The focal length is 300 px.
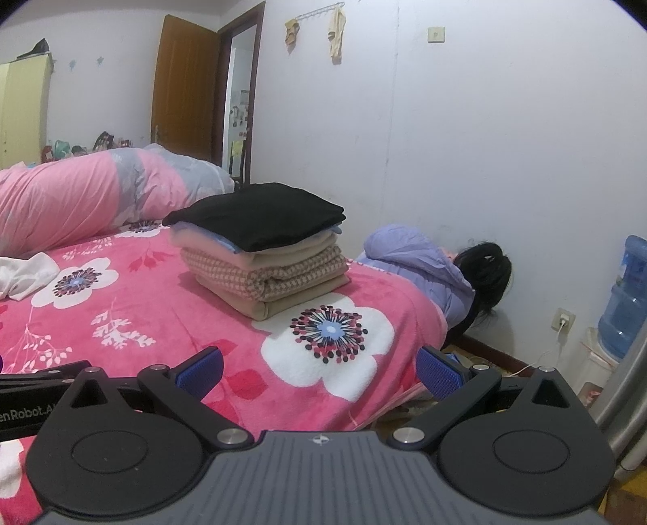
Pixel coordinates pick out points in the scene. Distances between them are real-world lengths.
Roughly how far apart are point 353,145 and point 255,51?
1.309 m

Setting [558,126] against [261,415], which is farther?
[558,126]

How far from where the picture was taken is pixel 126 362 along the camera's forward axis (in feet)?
1.156

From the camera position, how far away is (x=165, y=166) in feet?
3.387

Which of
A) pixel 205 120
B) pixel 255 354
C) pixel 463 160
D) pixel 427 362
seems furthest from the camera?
pixel 205 120

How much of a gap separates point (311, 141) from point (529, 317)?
1471 mm

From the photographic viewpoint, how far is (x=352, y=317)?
529 mm

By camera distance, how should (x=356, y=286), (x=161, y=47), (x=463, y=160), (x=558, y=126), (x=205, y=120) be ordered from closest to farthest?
(x=356, y=286) < (x=558, y=126) < (x=463, y=160) < (x=161, y=47) < (x=205, y=120)

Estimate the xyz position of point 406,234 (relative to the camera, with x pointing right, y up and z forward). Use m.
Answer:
(0.255, 0.129, 0.876)

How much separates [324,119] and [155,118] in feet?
4.651

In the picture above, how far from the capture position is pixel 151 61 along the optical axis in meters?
1.856

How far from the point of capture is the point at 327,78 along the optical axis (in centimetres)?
144.5

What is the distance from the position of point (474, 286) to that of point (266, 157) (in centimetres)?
169.2

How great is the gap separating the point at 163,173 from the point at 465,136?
3.970 ft

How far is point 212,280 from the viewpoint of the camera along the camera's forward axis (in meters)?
0.507

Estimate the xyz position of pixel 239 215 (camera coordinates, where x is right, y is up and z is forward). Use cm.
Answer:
(-12.7, 9.8, 45.6)

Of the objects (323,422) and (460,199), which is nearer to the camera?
(323,422)

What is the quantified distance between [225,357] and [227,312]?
13.6cm

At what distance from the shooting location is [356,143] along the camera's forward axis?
1443 millimetres

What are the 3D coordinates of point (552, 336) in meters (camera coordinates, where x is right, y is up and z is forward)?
(0.937, -0.238, 0.947)

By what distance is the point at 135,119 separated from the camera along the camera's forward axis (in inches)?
78.77

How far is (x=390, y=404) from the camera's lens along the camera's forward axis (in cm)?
47.3

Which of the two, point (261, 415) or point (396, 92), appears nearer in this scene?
point (261, 415)
